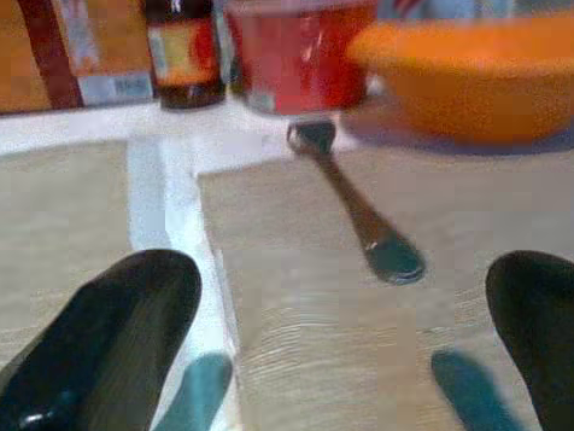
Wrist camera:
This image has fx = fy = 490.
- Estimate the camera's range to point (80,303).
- Its depth is about 7.4 centimeters.
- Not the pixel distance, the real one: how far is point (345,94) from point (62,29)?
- Straight line: 25.3 centimeters.
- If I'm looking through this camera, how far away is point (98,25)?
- 43.6 centimeters, roughly.
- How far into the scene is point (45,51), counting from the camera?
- Maybe 44.2 centimeters.
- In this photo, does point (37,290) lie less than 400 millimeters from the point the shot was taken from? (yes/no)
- Yes.
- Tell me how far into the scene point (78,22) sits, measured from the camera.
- It's 43.3 centimeters away.
